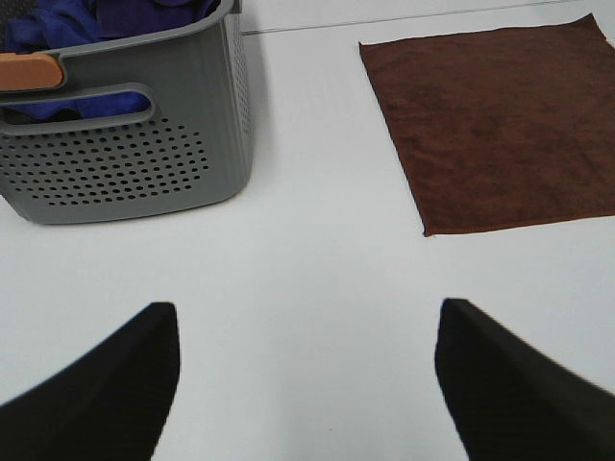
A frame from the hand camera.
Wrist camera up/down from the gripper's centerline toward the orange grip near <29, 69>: up
